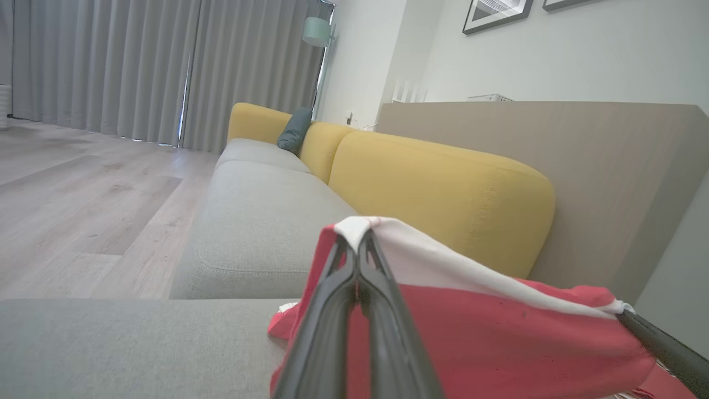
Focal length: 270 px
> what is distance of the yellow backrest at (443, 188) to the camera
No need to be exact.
74 centimetres
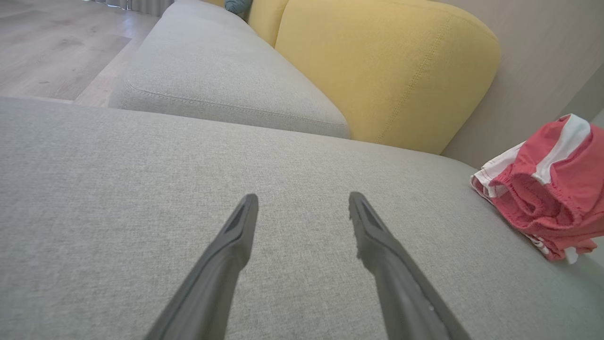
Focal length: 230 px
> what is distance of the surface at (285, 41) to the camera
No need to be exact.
122 centimetres
